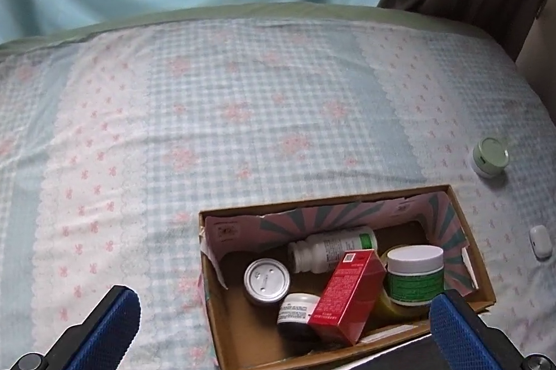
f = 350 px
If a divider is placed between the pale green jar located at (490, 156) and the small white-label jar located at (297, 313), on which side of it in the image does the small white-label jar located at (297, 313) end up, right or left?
left

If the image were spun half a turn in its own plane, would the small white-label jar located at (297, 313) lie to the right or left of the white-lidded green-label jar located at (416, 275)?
right

